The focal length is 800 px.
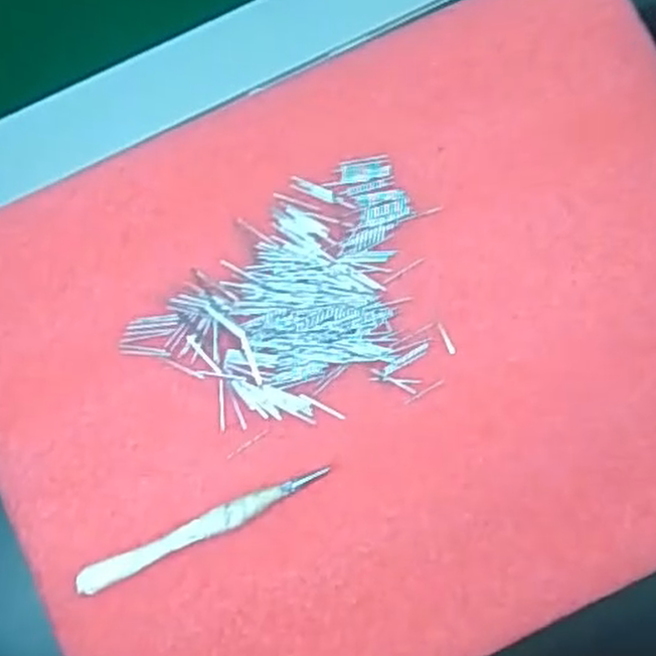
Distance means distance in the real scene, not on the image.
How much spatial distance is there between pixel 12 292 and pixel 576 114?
26.3 cm

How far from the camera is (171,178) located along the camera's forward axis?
363mm

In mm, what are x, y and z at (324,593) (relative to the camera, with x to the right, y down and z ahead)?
(-1, 109, 326)

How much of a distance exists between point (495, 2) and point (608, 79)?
65mm

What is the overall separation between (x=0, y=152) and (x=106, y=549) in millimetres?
196

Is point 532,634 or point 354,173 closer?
point 532,634

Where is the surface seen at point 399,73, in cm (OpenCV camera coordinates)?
(3.3, -11.7, 36.9)

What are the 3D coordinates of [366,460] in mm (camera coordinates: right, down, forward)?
(16, 56, 336)

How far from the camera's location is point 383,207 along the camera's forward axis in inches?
13.94

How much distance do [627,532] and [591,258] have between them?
0.118 metres

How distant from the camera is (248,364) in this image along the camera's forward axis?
1.131ft

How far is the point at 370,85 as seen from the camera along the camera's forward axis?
0.370m

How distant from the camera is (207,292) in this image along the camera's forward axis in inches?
13.82

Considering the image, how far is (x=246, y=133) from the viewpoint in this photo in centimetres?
36.7

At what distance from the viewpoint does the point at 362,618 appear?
32.4 cm

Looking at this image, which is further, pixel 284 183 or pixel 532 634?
pixel 284 183

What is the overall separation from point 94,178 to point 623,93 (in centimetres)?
24.3

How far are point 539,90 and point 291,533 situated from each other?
0.225 meters

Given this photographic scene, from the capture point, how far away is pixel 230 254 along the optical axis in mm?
353

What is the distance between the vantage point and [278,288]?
1.145 ft
